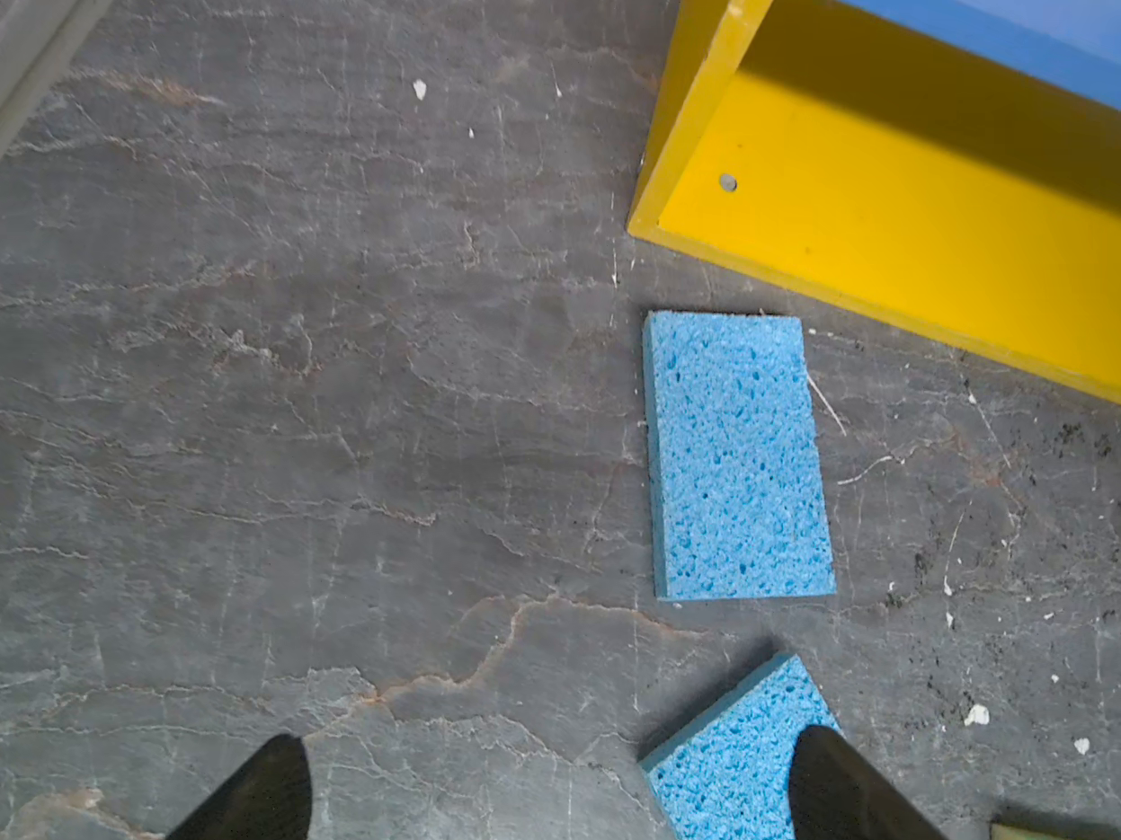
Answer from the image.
Toward the scourer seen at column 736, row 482, the blue board seen at column 1114, row 44 must move in the image in this vertical direction: down.
Horizontal move in the image needed to bring the blue board seen at column 1114, row 44 to the scourer: left.
depth from camera, the blue board seen at column 1114, row 44 vs the scourer: closer
